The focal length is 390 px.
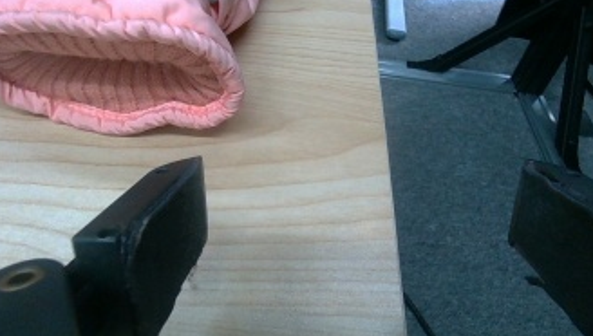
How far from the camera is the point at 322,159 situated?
0.156 meters

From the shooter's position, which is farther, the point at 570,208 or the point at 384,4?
the point at 384,4

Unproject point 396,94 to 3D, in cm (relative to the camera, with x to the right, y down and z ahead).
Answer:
(29.2, -21.3, 112.5)

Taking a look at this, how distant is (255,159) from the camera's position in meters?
0.154

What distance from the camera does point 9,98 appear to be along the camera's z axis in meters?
0.154

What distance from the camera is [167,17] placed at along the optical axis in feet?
0.407

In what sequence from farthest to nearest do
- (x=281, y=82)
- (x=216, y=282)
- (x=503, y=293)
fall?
(x=503, y=293), (x=281, y=82), (x=216, y=282)

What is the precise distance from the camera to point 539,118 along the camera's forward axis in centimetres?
108.5

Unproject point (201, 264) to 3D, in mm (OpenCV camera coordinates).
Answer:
(-30, 30, 125)

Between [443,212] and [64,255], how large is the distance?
84.8cm

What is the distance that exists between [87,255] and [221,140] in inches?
3.90

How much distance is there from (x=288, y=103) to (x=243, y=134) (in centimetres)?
2.8

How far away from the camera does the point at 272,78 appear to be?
7.37 inches

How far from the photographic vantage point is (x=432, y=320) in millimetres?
710

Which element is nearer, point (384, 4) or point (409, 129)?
point (409, 129)

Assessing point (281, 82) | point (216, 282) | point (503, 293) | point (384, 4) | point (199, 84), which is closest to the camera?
point (216, 282)

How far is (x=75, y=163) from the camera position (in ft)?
0.487

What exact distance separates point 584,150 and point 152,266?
124.3cm

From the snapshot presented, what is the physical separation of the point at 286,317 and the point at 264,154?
2.53 inches

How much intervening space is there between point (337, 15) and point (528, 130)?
1054 millimetres

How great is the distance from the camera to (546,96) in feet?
3.776

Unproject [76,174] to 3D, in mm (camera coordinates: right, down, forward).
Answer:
(-79, 2, 145)
